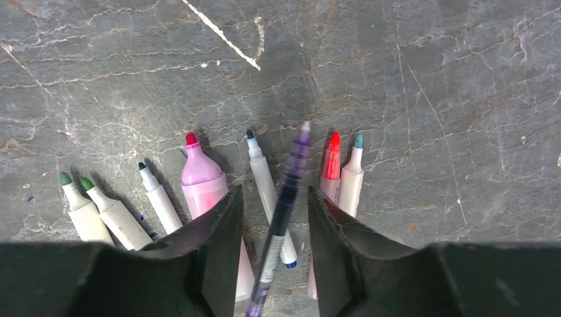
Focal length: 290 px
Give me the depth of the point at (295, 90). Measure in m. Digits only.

0.152

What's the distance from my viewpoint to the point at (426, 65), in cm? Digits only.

15.5

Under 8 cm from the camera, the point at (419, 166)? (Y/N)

N.

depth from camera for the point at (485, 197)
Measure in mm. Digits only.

183

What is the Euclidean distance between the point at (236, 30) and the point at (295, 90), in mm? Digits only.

42

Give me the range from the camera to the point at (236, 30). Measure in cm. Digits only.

14.1

